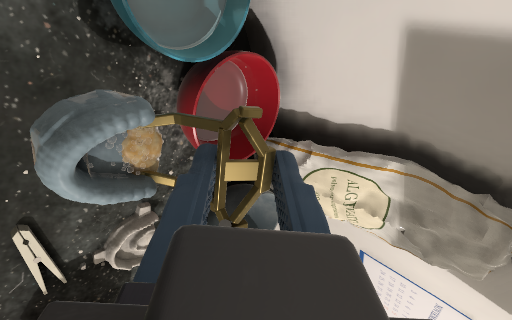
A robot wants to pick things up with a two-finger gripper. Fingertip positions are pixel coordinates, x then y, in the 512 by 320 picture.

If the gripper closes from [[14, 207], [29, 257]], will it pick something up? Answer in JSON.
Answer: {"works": false, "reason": "finger_hits_object"}

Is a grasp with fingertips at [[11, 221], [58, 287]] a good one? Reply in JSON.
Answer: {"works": true}

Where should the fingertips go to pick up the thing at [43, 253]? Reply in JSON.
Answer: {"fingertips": [[10, 270], [61, 245]]}

